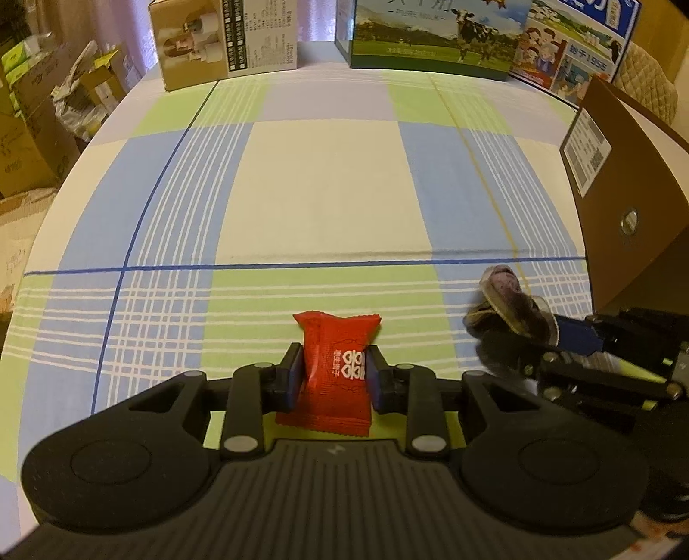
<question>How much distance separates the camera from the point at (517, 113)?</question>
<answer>Around 350 mm.</answer>
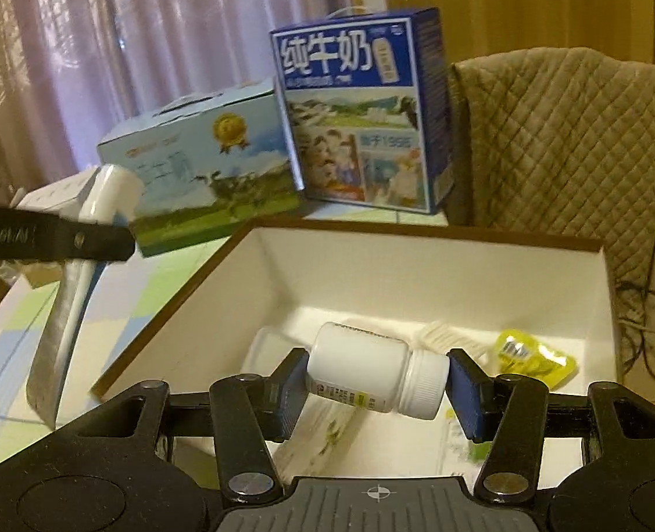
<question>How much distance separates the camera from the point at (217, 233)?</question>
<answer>Around 662 mm.</answer>
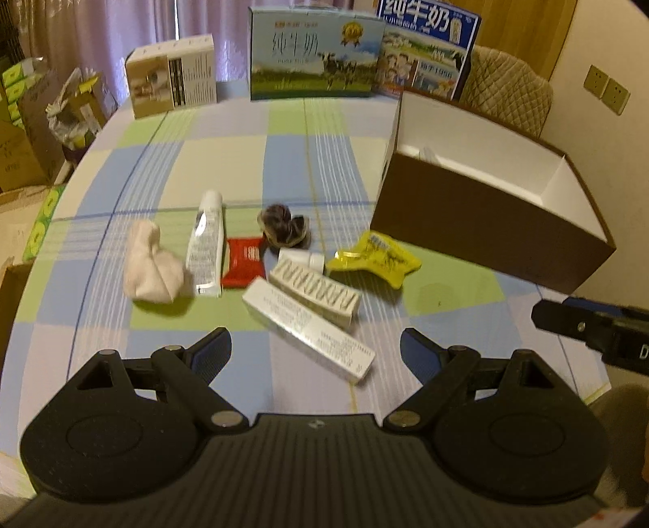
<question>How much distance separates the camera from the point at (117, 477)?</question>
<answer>Around 35 mm.</answer>
